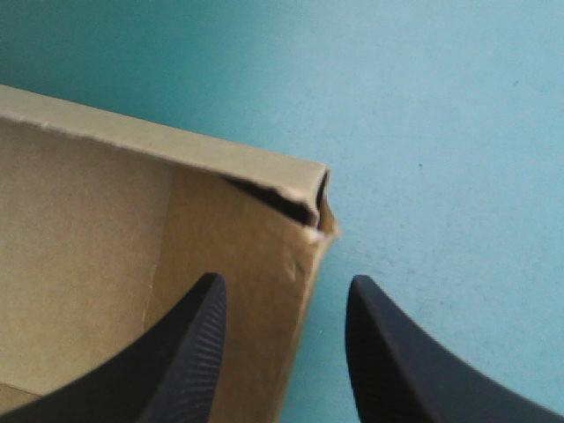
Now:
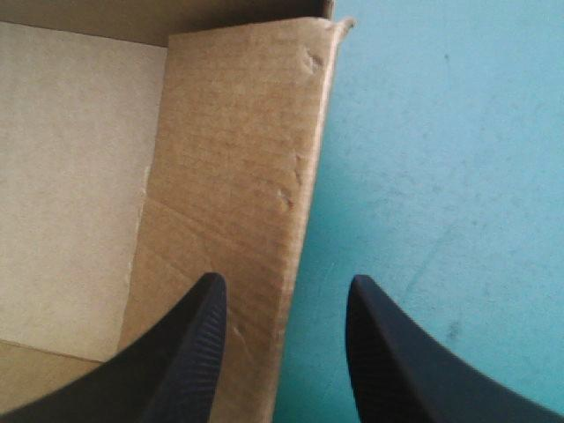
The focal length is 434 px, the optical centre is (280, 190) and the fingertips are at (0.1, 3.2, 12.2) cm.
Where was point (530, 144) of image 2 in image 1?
[487, 240]
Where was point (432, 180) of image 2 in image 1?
[407, 263]
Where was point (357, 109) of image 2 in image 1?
[347, 200]
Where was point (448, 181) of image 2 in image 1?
[421, 266]
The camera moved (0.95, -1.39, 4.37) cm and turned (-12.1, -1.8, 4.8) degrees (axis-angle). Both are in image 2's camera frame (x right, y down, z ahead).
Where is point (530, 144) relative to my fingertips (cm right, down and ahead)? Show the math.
In image 1: (487, 240)
Lens distortion: small
Without the rotation = (487, 240) rotated by (12.1, 1.8, -4.8) degrees = (504, 130)
Shift in x = 504 - 530 = -26 px
Pixels from centre = 504 - 280 = 224 px
Depth = (focal length * move right - pixels from centre * move ahead) / shift = (434 * 0.95 - 224 * 4.37) / (-26) = (412.3 - 978.88) / (-26) = -566.58 / (-26) = 21.8 cm
Right of the camera ≈ 12.4 cm
Down from the camera ≈ -2.3 cm
Offset = (right, down, depth) - fingertips = (12.4, -2.3, 21.8) - (0.1, 3.2, 12.2) = (12.3, -5.5, 9.6) cm
Between the fingers? no
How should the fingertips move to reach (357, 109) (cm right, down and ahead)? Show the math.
In image 1: (347, 200)
Lens distortion: small
Without the rotation = (347, 200) rotated by (12.1, 1.8, -4.8) degrees = (359, 101)
Shift in y = 101 - 109 = -8 px, too small to triangulate
Depth by eye ≈ 22.6 cm
Right of the camera = (x - centre x) * depth / focal length = (357 - 280) * 22.6 / 434 = 4.0 cm
Down from the camera = (y - centre y) * depth / focal length = (109 - 190) * 22.6 / 434 = -4.2 cm
Offset = (right, down, depth) - fingertips = (4.0, -4.2, 22.6) - (0.1, 3.2, 12.2) = (3.9, -7.4, 10.4) cm
Between the fingers? no
